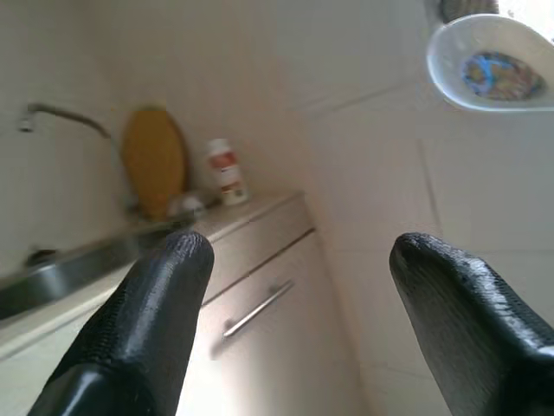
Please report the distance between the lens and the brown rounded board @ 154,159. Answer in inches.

35 inches or so.

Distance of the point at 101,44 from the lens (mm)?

About 935 millimetres.

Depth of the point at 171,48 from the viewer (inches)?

The point at 171,48 sits about 31 inches away.

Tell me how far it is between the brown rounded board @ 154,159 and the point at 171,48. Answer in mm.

Roughly 272 millimetres.

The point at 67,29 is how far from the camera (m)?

Around 0.92 metres.

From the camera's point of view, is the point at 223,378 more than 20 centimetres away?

Yes

